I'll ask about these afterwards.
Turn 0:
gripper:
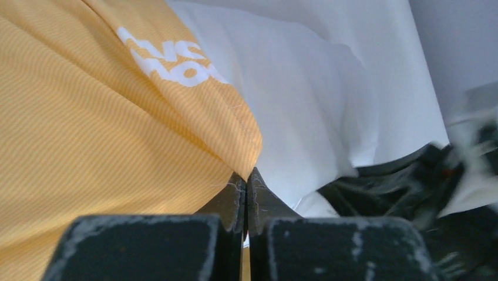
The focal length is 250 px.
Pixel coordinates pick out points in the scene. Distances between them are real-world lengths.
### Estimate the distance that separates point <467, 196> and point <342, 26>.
44 cm

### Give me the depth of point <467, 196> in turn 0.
16 cm

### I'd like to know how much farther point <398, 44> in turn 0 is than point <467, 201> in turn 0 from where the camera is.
40 cm

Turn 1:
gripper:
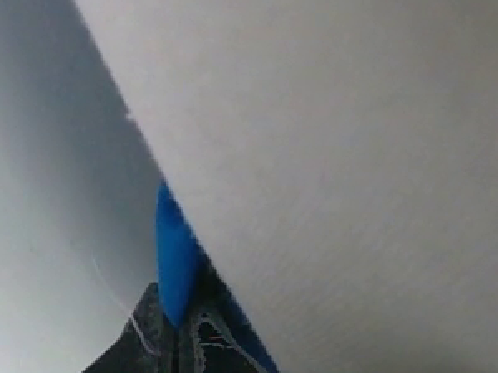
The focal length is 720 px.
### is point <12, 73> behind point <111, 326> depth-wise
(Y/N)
N

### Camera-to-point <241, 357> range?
10 cm

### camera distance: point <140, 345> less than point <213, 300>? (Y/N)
Y

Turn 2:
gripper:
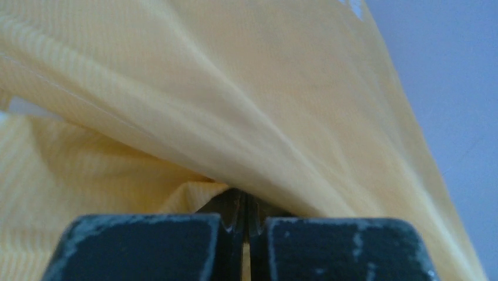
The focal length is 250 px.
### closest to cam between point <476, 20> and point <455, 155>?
Point <476, 20>

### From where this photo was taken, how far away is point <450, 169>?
60 cm

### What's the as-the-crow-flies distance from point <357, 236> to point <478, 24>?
68 cm

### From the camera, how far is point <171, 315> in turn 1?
12 cm

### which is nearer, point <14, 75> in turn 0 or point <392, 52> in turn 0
Point <14, 75> in turn 0

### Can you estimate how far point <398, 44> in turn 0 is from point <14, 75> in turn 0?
66 cm

